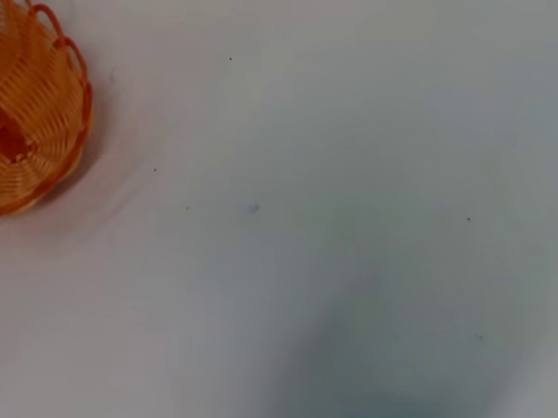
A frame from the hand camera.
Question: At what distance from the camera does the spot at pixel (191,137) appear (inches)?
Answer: 6.8 inches

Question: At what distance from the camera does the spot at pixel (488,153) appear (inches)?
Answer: 6.7 inches

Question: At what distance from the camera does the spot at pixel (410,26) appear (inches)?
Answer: 7.1 inches

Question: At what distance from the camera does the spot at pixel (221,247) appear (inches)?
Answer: 6.5 inches

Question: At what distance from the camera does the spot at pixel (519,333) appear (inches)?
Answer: 6.3 inches

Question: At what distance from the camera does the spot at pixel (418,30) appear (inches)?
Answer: 7.0 inches

